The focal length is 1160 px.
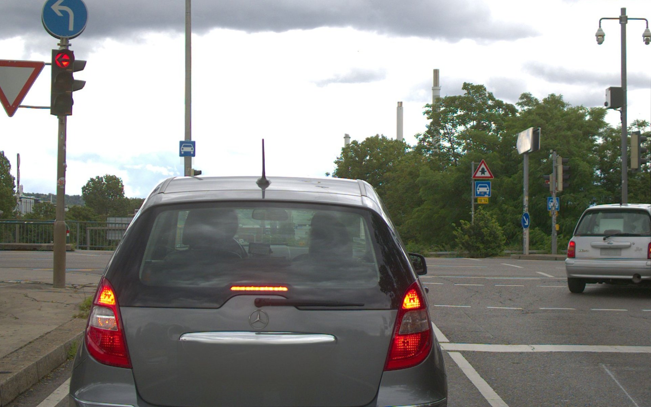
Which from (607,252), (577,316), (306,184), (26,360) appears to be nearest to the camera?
(306,184)

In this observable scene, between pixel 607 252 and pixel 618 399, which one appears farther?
pixel 607 252

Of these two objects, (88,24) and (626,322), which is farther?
(88,24)

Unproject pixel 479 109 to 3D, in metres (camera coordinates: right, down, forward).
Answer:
(10.14, -6.14, 76.60)

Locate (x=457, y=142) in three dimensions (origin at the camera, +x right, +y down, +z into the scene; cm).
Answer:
(848, -390, 7489)

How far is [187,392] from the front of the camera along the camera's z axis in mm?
4982

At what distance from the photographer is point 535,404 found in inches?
334

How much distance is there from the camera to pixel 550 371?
9.98 metres

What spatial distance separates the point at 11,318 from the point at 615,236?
9376 mm

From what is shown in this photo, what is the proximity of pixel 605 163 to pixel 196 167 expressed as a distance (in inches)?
864

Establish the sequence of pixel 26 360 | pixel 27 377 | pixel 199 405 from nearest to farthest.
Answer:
pixel 199 405 < pixel 27 377 < pixel 26 360

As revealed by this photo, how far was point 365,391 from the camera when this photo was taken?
5.09m

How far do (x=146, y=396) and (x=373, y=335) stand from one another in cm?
102

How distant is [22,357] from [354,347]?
188 inches

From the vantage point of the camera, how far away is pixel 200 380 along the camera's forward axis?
5.06m

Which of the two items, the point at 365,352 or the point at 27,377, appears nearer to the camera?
the point at 365,352

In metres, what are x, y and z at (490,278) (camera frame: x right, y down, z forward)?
(3.01, 1.35, 21.21)

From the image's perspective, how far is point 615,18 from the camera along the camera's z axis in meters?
29.5

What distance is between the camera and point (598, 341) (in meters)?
12.3

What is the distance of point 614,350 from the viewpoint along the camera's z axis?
1148 centimetres

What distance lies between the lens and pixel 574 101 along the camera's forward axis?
6101cm

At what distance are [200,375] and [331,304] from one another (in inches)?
25.5

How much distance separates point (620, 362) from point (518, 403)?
104 inches
